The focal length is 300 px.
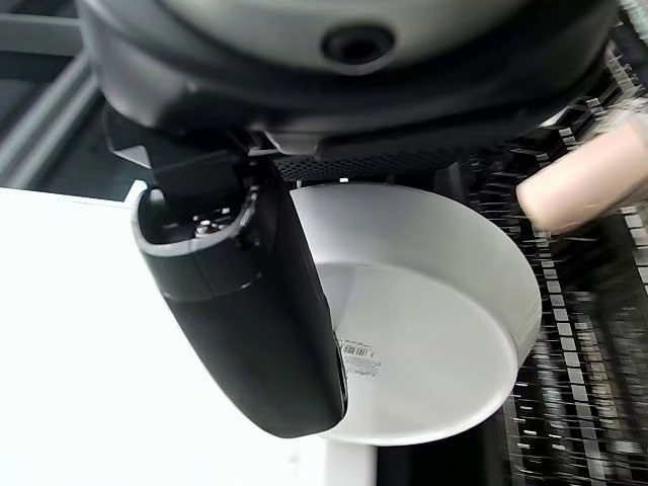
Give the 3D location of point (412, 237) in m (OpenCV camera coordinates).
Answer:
(0.030, -0.005, 0.103)

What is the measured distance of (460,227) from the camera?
111mm

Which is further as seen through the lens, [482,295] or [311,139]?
[482,295]

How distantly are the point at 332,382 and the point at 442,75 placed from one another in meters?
0.071

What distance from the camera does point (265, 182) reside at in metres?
0.058

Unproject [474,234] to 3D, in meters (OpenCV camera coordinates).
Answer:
(0.056, -0.007, 0.113)

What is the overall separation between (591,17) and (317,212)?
0.080 m

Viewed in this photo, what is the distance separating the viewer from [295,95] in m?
0.045

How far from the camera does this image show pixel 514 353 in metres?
0.117

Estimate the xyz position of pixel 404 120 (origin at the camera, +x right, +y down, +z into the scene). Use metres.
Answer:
(0.013, -0.021, 0.049)

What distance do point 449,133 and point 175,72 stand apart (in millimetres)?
43

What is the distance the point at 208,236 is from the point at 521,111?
5.5 cm

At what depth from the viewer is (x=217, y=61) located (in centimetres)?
4.1

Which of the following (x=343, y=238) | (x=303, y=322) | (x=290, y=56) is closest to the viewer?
(x=290, y=56)

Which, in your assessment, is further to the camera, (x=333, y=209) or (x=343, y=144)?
(x=333, y=209)

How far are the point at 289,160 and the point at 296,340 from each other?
5.2cm

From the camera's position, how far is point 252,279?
5.6 centimetres

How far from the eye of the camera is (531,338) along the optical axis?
0.413ft

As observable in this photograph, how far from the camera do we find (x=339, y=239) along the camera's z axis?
4.01 inches

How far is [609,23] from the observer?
0.043 m

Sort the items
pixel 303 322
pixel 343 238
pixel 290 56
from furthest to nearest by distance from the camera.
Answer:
pixel 343 238 > pixel 303 322 > pixel 290 56

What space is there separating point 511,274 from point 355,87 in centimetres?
10.4

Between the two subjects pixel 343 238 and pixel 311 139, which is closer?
pixel 311 139
